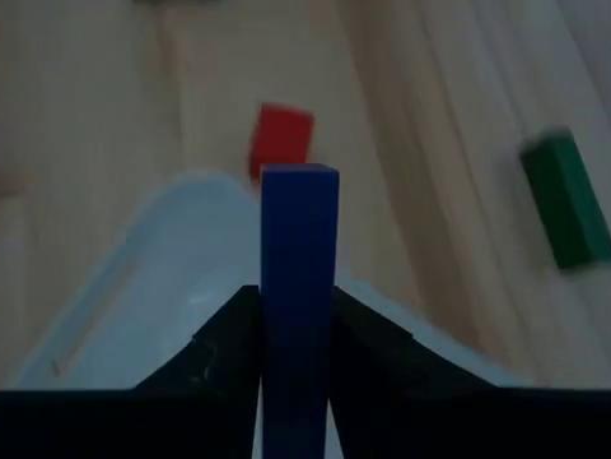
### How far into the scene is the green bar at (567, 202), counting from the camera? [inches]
about 8.3 in

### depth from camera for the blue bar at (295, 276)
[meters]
about 0.080 m

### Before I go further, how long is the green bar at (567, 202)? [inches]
about 2.8 in

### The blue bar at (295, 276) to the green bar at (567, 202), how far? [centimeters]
about 20.2 cm

